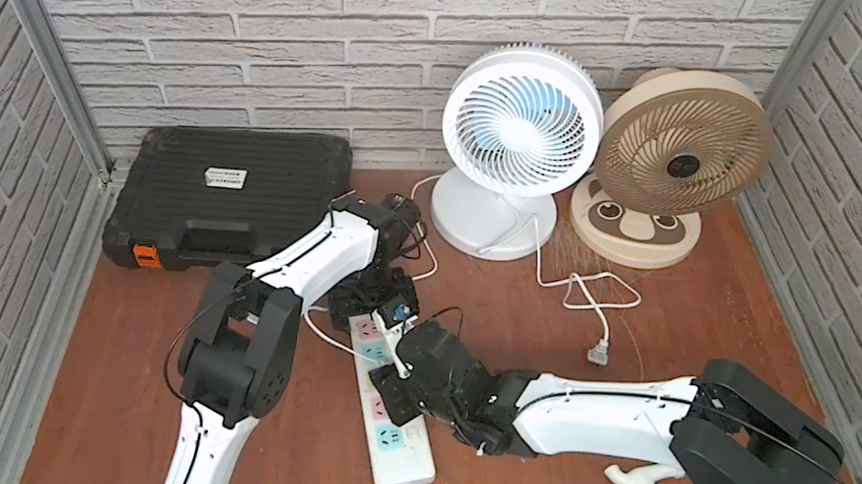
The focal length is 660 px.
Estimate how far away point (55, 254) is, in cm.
112.3
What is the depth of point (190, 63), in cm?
109.9
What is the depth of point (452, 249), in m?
1.107
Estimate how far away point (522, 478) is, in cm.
87.5
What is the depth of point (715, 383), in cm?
50.8
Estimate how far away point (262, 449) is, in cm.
89.6
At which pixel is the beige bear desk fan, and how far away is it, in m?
(678, 145), 0.918 m
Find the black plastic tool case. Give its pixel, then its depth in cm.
(190, 198), 109.9 cm
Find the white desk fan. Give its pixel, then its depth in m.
(523, 123), 0.904 m
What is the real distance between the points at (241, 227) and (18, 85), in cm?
38.8
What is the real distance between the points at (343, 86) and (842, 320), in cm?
85.1
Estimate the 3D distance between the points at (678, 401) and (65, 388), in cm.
83.2
